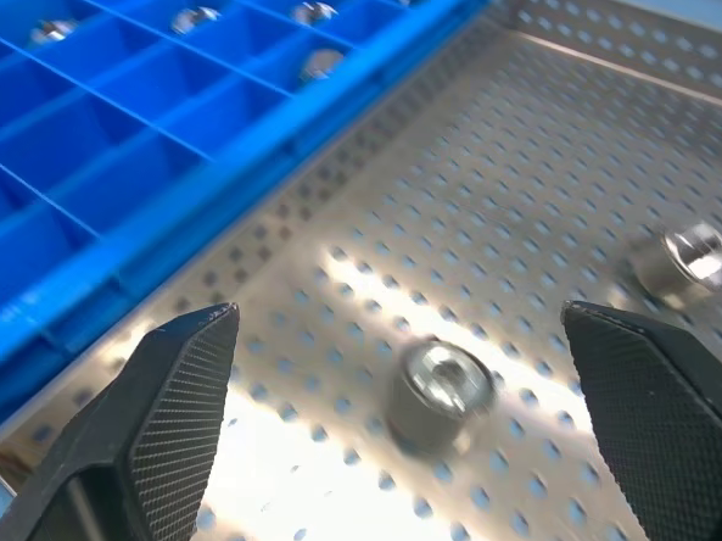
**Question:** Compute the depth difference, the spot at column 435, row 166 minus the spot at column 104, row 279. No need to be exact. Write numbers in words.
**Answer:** One hundred thirty-four millimetres.

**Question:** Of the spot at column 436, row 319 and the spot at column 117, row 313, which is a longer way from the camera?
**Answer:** The spot at column 436, row 319.

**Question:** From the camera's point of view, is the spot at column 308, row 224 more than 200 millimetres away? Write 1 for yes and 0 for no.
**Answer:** 1

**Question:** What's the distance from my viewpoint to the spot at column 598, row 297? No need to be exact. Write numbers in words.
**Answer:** Two hundred forty-eight millimetres.

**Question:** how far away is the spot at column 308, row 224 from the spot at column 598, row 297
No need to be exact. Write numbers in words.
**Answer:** One hundred fifty-five millimetres.

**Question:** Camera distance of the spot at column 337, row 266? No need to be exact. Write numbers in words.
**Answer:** Two hundred forty-nine millimetres.

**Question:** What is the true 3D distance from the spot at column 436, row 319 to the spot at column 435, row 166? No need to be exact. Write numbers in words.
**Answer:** One hundred eight millimetres.

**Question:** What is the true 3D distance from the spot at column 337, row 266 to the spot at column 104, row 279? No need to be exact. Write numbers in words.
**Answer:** One hundred fifteen millimetres.

